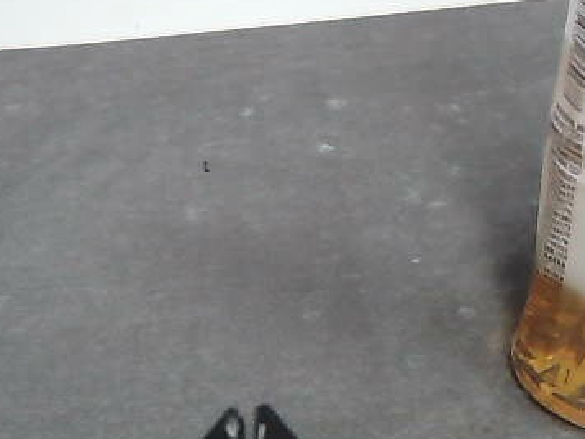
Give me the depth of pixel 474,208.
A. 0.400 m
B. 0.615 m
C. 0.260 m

A

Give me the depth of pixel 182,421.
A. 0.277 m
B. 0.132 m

A

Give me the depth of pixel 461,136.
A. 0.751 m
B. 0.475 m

B

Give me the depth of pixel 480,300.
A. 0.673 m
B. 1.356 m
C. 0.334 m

C

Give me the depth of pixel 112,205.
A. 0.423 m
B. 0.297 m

A

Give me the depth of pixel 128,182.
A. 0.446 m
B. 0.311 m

A

